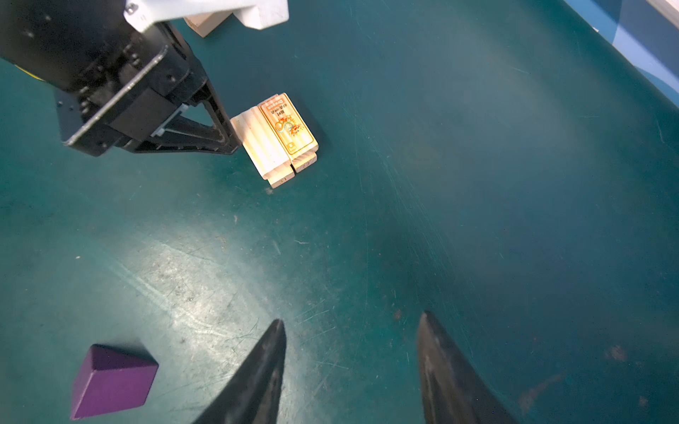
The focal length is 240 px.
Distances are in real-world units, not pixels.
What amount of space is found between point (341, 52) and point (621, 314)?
0.389m

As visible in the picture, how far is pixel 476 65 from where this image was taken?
289mm

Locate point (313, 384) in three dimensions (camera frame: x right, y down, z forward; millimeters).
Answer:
(-24, 153, 204)

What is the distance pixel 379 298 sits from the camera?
0.223 m

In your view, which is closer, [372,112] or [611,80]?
[372,112]

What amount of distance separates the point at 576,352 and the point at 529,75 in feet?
0.942

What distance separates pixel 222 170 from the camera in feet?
0.779

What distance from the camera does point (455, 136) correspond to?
0.873 feet

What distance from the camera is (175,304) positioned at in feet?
0.685

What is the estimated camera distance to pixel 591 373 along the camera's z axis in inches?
8.78

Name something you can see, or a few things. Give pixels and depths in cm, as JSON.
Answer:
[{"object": "pale block", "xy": [203, 24], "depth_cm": 25.8}, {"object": "plain plank", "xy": [259, 141], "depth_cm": 21.6}, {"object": "purple cube", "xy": [110, 382], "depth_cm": 17.5}]

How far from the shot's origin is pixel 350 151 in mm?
252

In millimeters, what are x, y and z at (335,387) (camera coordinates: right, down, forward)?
(-5, 156, 204)

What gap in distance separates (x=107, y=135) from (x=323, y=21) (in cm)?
25.5

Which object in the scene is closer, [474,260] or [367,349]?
[367,349]

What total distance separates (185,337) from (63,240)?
13.8cm

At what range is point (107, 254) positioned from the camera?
21.3 centimetres

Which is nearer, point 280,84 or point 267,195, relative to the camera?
point 267,195
